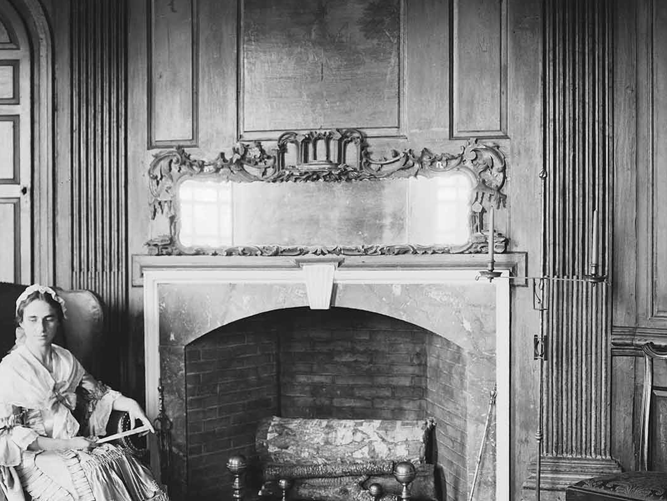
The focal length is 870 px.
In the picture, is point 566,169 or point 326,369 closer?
point 566,169

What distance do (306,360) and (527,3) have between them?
2302mm

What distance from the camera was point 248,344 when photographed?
5.02 m

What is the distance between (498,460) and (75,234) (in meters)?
2.48

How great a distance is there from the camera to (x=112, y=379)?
4669 millimetres

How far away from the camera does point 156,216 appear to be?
4.60 metres

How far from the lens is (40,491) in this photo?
3553 mm

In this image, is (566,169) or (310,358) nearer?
(566,169)

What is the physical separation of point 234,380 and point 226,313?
533 mm

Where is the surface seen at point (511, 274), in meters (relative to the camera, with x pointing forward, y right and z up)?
(4.33, 0.87, -0.12)

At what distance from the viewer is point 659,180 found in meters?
4.19

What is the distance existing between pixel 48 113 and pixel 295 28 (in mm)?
1397

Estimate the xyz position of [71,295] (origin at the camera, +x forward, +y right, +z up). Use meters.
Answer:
(4.41, -1.34, -0.23)

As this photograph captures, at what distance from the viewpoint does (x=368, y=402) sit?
16.8ft

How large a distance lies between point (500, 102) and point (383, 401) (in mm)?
1855

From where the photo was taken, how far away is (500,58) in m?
4.37

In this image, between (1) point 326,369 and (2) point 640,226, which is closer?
(2) point 640,226

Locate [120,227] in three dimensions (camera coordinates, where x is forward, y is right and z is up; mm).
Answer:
(4600, -1130, 121)

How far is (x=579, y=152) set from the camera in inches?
168

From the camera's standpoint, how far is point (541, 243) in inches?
170

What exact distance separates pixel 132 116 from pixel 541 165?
2.11 metres
